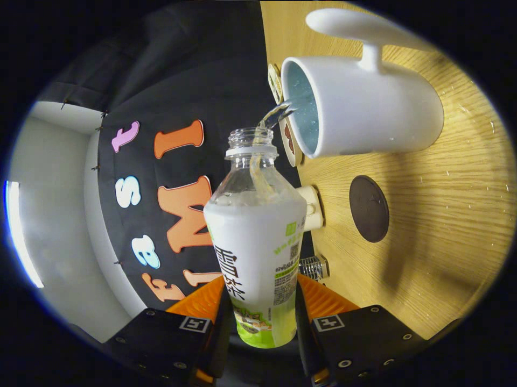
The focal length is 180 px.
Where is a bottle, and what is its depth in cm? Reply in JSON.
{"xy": [254, 210], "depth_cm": 7.9}
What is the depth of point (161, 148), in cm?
73.1
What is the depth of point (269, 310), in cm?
9.8
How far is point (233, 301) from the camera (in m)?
0.105
